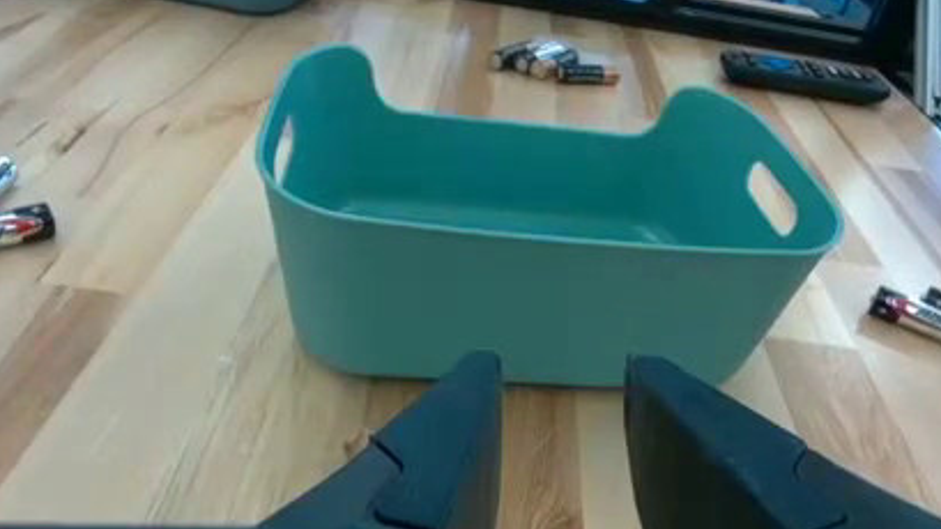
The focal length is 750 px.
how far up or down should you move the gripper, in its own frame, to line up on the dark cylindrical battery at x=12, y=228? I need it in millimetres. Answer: Down 31 millimetres.
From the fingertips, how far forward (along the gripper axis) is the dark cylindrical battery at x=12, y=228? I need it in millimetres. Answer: Approximately 183 millimetres.
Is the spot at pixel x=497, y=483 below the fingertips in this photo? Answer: Yes.
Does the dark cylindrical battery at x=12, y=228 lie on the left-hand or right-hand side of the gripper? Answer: Left.
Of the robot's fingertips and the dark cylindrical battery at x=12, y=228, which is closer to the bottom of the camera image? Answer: The robot's fingertips.
